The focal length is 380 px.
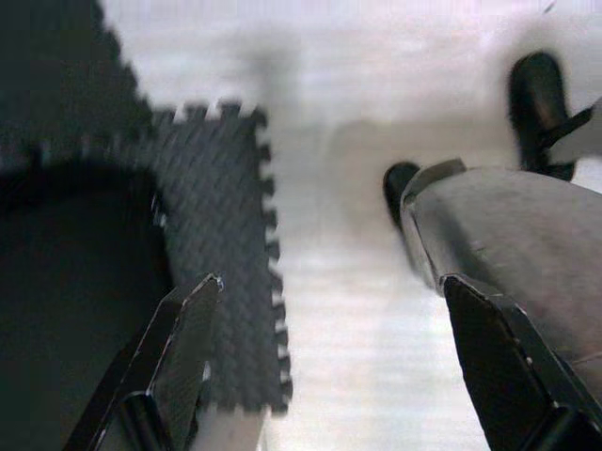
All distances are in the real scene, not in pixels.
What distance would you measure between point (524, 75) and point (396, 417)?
581 millimetres

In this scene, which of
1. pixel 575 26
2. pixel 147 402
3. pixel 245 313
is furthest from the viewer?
pixel 245 313

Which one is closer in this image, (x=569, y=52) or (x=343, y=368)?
(x=569, y=52)

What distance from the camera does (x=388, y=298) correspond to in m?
0.624

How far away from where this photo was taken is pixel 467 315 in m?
0.098

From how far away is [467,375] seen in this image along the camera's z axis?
97 millimetres

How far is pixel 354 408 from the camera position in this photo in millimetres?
679

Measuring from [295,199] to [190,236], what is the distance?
17.8cm

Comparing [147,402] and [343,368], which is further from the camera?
[343,368]

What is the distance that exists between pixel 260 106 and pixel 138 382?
538 millimetres

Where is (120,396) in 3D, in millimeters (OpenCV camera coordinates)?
(-31, 29, 65)

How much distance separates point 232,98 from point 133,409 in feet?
1.808

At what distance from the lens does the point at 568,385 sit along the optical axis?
0.068m

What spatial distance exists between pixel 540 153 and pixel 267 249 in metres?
0.416

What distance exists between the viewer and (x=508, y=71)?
52.6 cm

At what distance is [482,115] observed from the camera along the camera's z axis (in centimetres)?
54.3

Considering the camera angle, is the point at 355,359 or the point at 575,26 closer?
the point at 575,26

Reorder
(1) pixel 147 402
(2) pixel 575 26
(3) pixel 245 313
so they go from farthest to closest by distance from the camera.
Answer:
(3) pixel 245 313 > (2) pixel 575 26 > (1) pixel 147 402

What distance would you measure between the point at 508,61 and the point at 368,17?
19.9 centimetres

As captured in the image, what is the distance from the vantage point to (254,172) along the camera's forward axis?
1.916 ft

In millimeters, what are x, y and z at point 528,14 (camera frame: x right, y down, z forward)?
(288, -271, 490)

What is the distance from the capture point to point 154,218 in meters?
0.593

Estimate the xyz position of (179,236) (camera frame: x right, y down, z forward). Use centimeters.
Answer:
(-19.8, 1.8, 61.0)
